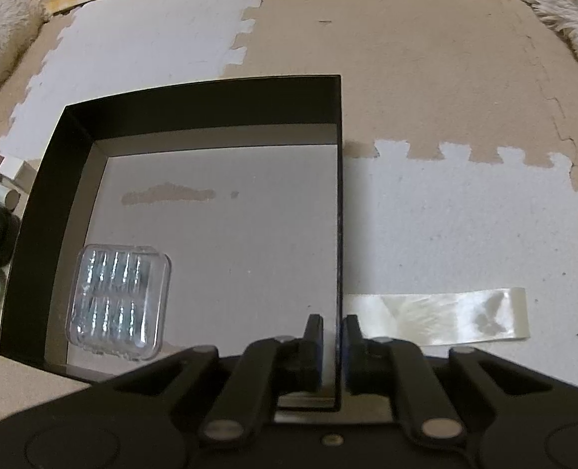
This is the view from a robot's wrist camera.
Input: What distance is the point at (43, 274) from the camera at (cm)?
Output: ~21.4 centimeters
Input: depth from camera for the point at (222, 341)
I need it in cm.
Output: ~21.9 centimeters
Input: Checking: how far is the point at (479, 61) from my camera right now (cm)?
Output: ~28.3 centimeters
